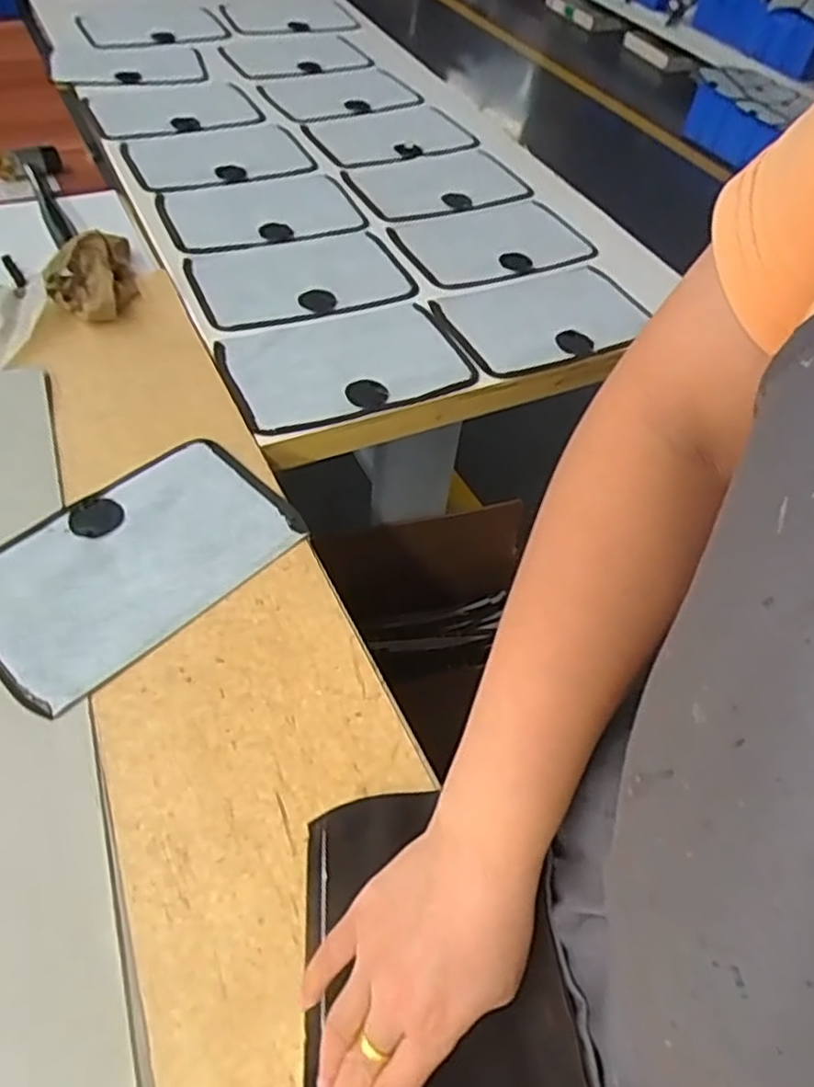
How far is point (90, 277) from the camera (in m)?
0.670
